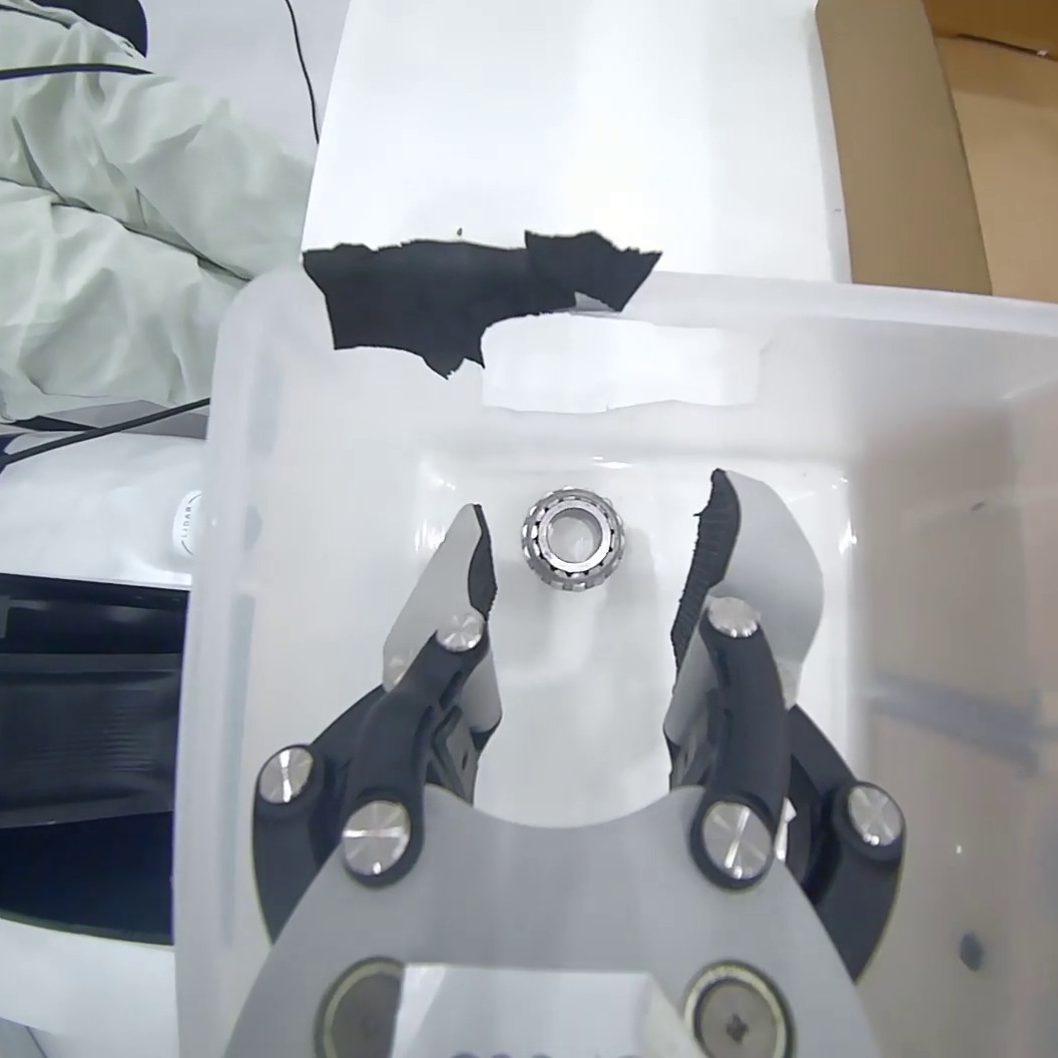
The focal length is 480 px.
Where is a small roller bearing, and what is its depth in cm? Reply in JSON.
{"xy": [574, 542], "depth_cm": 17.6}
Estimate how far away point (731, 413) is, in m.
0.15
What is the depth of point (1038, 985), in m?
0.10
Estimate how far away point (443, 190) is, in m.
0.20
